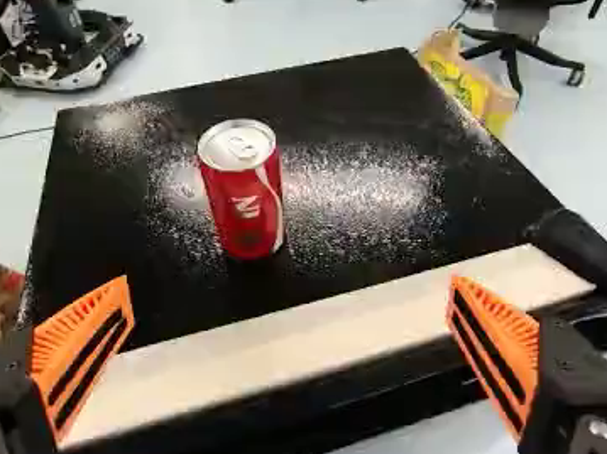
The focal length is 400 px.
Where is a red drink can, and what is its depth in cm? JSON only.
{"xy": [237, 149], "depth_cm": 27.4}
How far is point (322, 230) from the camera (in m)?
0.350
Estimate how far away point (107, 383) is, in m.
0.269
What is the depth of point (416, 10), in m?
2.414
